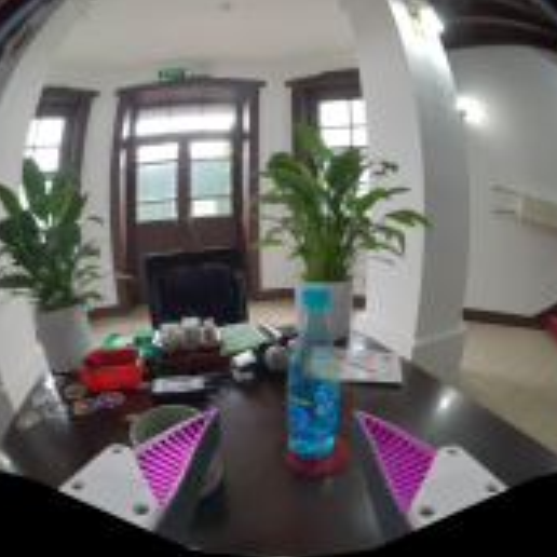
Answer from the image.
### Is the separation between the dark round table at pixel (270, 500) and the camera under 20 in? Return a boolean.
true

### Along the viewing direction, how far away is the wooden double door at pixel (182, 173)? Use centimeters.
342.0 cm

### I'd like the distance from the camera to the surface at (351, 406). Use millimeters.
441 mm

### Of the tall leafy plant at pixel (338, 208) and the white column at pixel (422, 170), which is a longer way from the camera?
the white column

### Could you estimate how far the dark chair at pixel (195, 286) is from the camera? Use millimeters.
1102 mm

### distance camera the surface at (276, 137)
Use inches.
129.8 in

